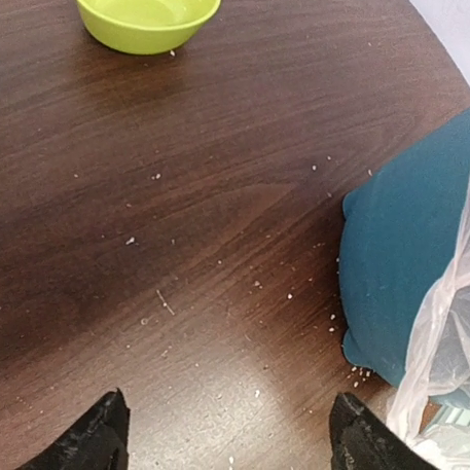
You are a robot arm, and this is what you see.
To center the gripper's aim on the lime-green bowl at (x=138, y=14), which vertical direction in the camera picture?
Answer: Up.
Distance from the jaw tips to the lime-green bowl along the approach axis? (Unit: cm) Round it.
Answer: 23 cm.
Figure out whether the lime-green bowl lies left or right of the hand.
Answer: Left.
